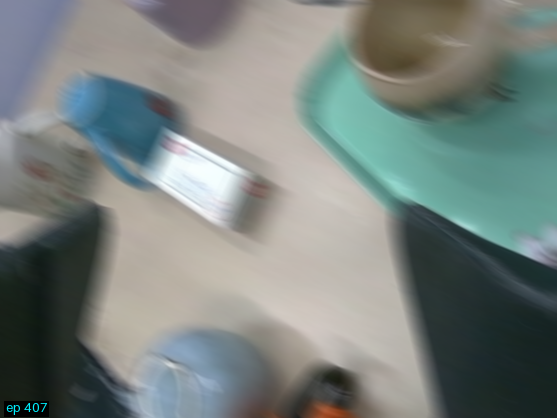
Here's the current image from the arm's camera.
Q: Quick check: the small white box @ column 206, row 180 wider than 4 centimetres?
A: yes
